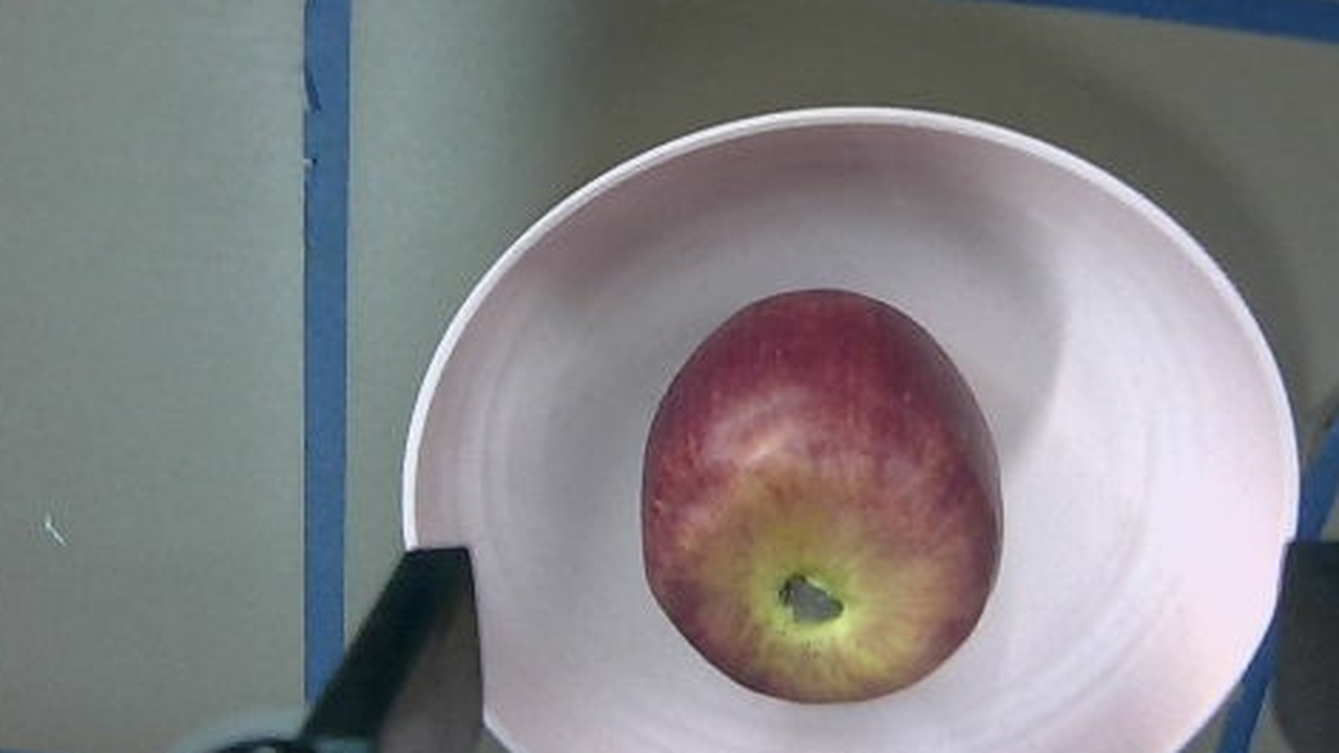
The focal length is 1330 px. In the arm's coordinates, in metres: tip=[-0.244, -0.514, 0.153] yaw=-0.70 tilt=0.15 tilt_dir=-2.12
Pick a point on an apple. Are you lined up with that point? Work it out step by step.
Apple: at (820, 484)
Spot straight below the gripper: (828, 230)
Offset right in the picture: about -0.004 m
Offset up in the picture: about -0.026 m
Picture right, in the arm's axes = (cos(yaw), sin(yaw)) = (cos(-0.70), sin(-0.70)) = (0.765, -0.644)
Picture up, in the arm's axes = (-sin(yaw), cos(yaw)) = (0.644, 0.765)
Move = offset right * picture right + offset up * picture up = -0.004 * (0.765, -0.644) + (-0.026) * (0.644, 0.765) = (-0.020, -0.017) m
New position = tip + move = (-0.244, -0.514) + (-0.020, -0.017) = (-0.264, -0.531) m
Length of the move = sqrt((-0.020)^2 + (-0.017)^2) = 0.026 m
Lined up (within 0.02 m)? 0.026 >= 0.02, so no
